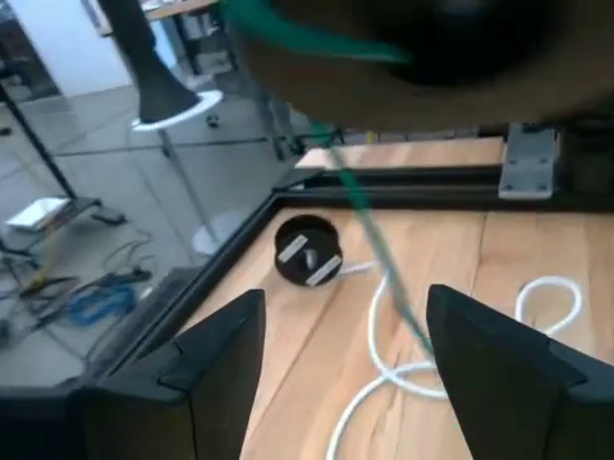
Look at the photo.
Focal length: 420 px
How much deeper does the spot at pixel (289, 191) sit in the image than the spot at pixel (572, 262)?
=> 216 mm
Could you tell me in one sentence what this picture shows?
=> A gripper's dark fingers reach over a wooden tabletop with a loose white cord, a round black object and a blurry tan object with a green strand hanging close to the camera.
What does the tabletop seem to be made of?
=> It seems to be made of light-coloured wood.
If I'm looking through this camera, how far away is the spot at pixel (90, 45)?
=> 4708 mm
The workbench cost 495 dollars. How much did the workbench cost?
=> The workbench cost 495 dollars.
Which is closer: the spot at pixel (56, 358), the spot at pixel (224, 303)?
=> the spot at pixel (224, 303)
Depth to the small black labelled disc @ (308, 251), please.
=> 404 mm
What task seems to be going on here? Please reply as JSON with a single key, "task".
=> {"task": "handling cords or strands above a wooden tabletop, though the exact goal is unclear"}
